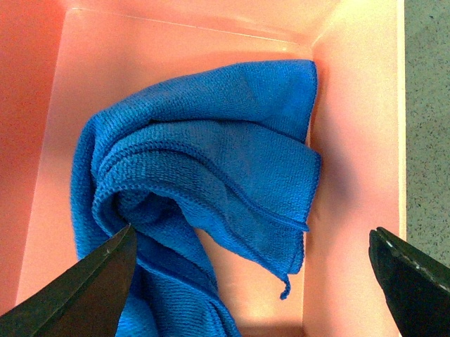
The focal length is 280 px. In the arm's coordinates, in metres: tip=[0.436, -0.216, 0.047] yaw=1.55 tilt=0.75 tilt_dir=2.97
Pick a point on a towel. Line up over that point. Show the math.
Towel: pixel (204, 151)
Where the gripper would land: (219, 233)
Error right in the picture ≈ -0.012 m
Error up in the picture ≈ 0.049 m
Picture right, in the arm's axes = (cos(yaw), sin(yaw)) = (cos(1.55), sin(1.55)) = (0.021, 1.000)
Picture up, in the arm's axes = (-sin(yaw), cos(yaw)) = (-1.000, 0.021)
Move = error right × picture right + error up × picture up = -0.012 × (0.021, 1.000) + 0.049 × (-1.000, 0.021) = (-0.049, -0.011) m
Target = tip + move = (0.436, -0.216) + (-0.049, -0.011) = (0.387, -0.227) m
Distance to move = √((-0.049)² + (-0.011)²) = 0.050 m
Lined up before the move (within 0.02 m)? 0.050 ≥ 0.02, so no
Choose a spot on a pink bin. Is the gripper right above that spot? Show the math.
Pink bin: pixel (75, 55)
Where the gripper would land: (219, 233)
Error right in the picture ≈ -0.123 m
Error up in the picture ≈ 0.149 m
Picture right, in the arm's axes = (cos(yaw), sin(yaw)) = (cos(1.55), sin(1.55)) = (0.021, 1.000)
Picture up, in the arm's axes = (-sin(yaw), cos(yaw)) = (-1.000, 0.021)
Move = error right × picture right + error up × picture up = -0.123 × (0.021, 1.000) + 0.149 × (-1.000, 0.021) = (-0.152, -0.120) m
Target = tip + move = (0.436, -0.216) + (-0.152, -0.120) = (0.284, -0.336) m
Distance to move = √((-0.152)² + (-0.120)²) = 0.194 m
Lined up (within 0.02 m)? 0.194 ≥ 0.02, so no
